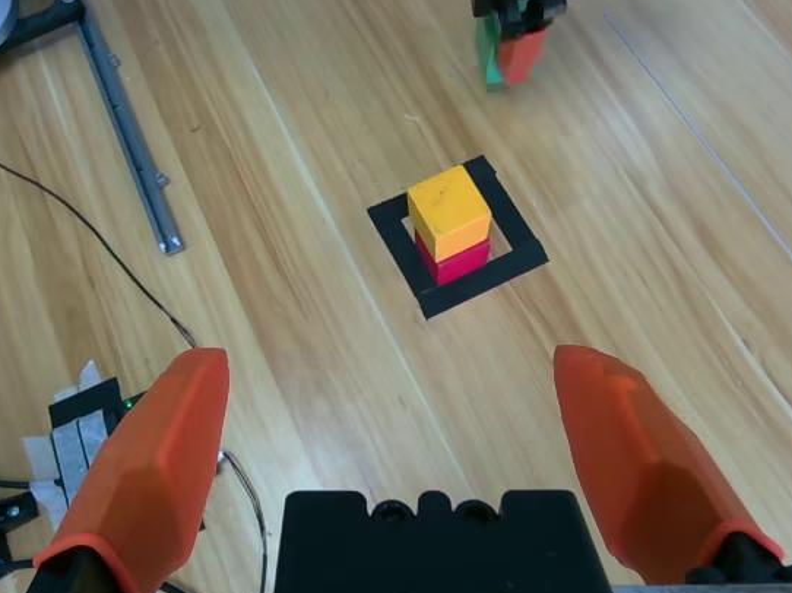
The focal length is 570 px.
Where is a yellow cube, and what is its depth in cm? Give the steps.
Position in the image: (449, 212)
Endpoints: (431, 177), (467, 249)
Size in the image = √((467 - 431)² + (249 - 177)²) = 80 px
Physical size ≈ 5.3 cm
Depth = focal length × physical size / size in the image = 570 × 5.3 / 80 = 37.8 cm
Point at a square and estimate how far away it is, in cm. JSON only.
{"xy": [526, 256], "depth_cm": 42.8}
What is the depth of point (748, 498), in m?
0.370
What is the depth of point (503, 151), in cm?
45.3
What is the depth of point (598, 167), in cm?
44.2
